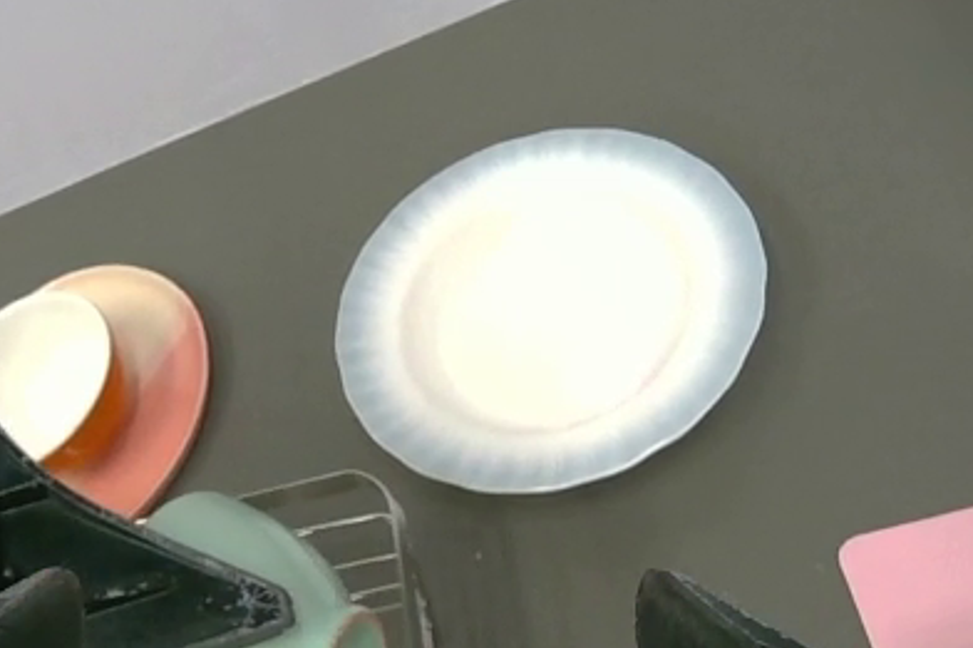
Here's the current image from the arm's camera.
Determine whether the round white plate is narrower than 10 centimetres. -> No
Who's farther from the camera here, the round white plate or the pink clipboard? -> That's the round white plate.
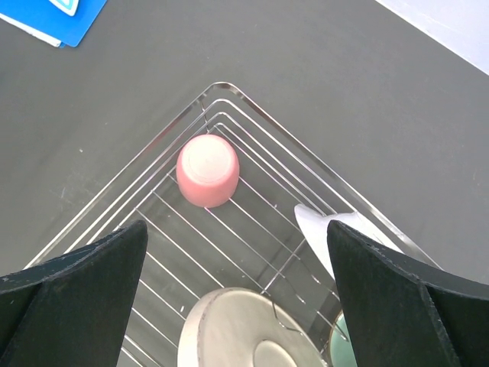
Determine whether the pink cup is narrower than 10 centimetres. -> Yes
